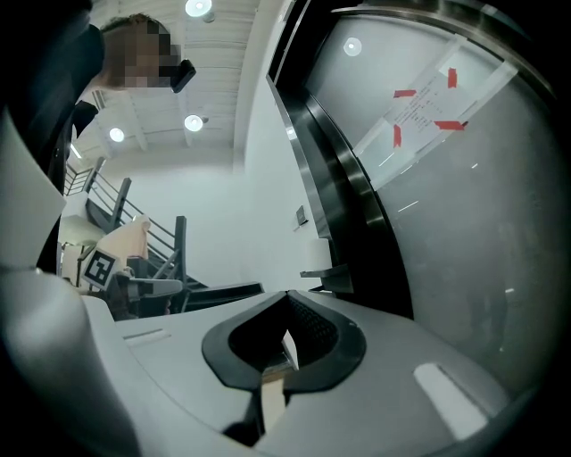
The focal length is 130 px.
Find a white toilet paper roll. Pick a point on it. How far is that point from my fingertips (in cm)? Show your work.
Where the fingertips would meet: at (277, 290), depth ≈ 10.7 cm
White toilet paper roll: at (318, 261), depth ≈ 42.3 cm
Forward = object depth - fingertip depth = 42.3 - 10.7 = 31.6 cm
Right of the fingertips ≈ 11.2 cm
Down from the fingertips ≈ 5.8 cm
Distance = sqrt(forward^2 + right^2 + down^2) = sqrt(31.6^2 + 11.2^2 + 5.8^2) = 34.0 cm
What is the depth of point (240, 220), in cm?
365.3
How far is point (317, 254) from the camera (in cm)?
42.8
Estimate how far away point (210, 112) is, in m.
3.30
